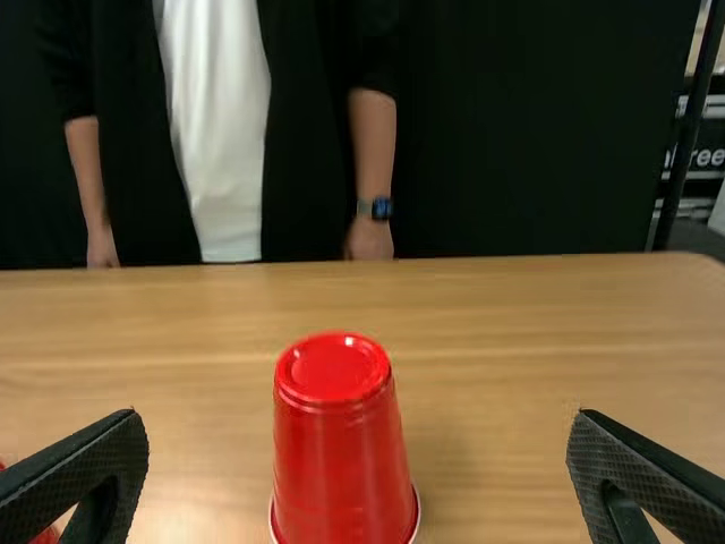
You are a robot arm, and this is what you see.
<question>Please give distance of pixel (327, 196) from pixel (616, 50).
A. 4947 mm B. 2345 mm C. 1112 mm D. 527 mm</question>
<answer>D</answer>
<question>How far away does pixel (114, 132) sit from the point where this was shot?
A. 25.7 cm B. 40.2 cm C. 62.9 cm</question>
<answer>C</answer>
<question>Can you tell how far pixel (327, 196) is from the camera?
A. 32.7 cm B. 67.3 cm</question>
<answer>B</answer>
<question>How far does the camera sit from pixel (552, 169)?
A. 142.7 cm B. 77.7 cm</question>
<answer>B</answer>
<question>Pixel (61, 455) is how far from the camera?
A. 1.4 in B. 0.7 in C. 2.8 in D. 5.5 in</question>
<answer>C</answer>
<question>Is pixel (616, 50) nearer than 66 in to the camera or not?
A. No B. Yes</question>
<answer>B</answer>
